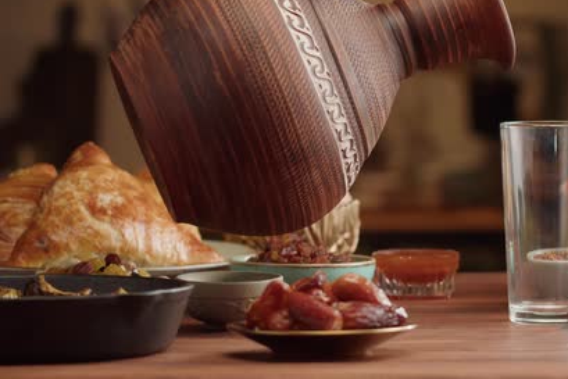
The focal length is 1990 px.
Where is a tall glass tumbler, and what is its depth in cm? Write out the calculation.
Location: (550, 218)
Edge pixels: (549, 322), (550, 121)
Size in the image = √((550 - 549)² + (322 - 121)²) = 201 px
Real size ≈ 14.5 cm
Depth = focal length · real size / size in the image = 1990 · 14.5 / 201 = 143.6 cm
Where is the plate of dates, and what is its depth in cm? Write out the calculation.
Location: (322, 317)
Edge pixels: (228, 325), (407, 315)
Size in the image = √((407 - 228)² + (325 - 315)²) = 179 px
Real size ≈ 11.4 cm
Depth = focal length · real size / size in the image = 1990 · 11.4 / 179 = 126.7 cm
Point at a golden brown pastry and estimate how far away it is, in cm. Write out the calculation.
Location: (104, 220)
Edge pixels: (38, 208), (221, 258)
Size in the image = √((221 - 38)² + (258 - 208)²) = 190 px
Real size ≈ 15.1 cm
Depth = focal length · real size / size in the image = 1990 · 15.1 / 190 = 158.2 cm
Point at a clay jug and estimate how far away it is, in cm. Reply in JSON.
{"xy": [286, 81], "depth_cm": 125.7}
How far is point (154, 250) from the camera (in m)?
1.573
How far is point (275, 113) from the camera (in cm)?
125.7
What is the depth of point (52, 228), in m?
1.561
